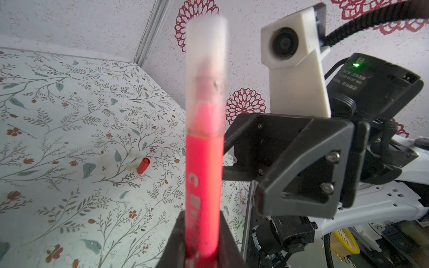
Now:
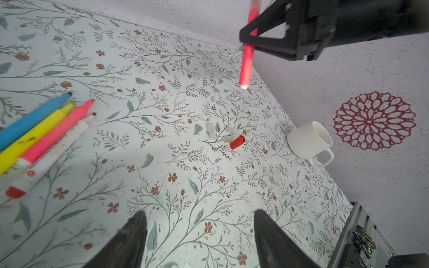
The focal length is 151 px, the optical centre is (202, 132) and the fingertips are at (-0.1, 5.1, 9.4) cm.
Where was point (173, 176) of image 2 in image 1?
[55, 251]
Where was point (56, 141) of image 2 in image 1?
out of view
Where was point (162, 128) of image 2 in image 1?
[23, 190]
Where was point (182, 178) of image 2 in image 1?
[72, 244]
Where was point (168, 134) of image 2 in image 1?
[37, 196]
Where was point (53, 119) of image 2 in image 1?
out of view
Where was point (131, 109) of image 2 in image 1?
out of view
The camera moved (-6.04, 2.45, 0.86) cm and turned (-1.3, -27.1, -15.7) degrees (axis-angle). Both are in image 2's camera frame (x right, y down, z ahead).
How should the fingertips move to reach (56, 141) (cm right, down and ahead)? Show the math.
Match in image 1: out of view, so can't triangulate
Estimated depth ≈ 20.2 cm
Right of the camera = (x − centre x) × depth ÷ focal length = (56 − 202) × 20.2 ÷ 151 = -19.5 cm
Down from the camera = (y − centre y) × depth ÷ focal length = (141 − 132) × 20.2 ÷ 151 = 1.2 cm
From the fingertips = (right, down, depth) − fingertips = (-19.5, 1.2, 20.2) − (-0.1, 5.1, 9.4) = (-19.4, -3.9, 10.8) cm
Between the fingers? no
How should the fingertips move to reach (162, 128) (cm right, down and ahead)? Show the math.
Match in image 1: (23, 190)
Lens distortion: small
Without the rotation = (23, 190) rotated by (1.3, 27.1, 15.7) degrees = (134, 142)
Parallax in x = 134 − 162 = -28 px
Pixels from centre = 134 − 202 = -68 px
Depth = (focal length × move right − pixels from centre × move ahead) ÷ parallax = (151 × (-6.04) − (-68) × 0.86) ÷ (-28) = (-912.04 − (-58.48)) ÷ (-28) = -853.56 ÷ (-28) = 30.5 cm
Right of the camera = (x − centre x) × depth ÷ focal length = (162 − 202) × 30.5 ÷ 151 = -8.1 cm
Down from the camera = (y − centre y) × depth ÷ focal length = (128 − 132) × 30.5 ÷ 151 = -0.8 cm
From the fingertips = (right, down, depth) − fingertips = (-8.1, -0.8, 30.5) − (-0.1, 5.1, 9.4) = (-8.0, -5.9, 21.1) cm
Between the fingers? no
